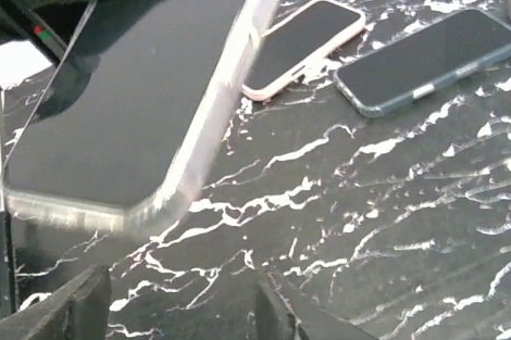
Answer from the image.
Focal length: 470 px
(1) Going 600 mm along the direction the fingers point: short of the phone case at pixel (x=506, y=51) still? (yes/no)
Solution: no
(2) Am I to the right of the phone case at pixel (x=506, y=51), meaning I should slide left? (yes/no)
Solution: no
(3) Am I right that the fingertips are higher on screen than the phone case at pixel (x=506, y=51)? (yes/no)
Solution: no
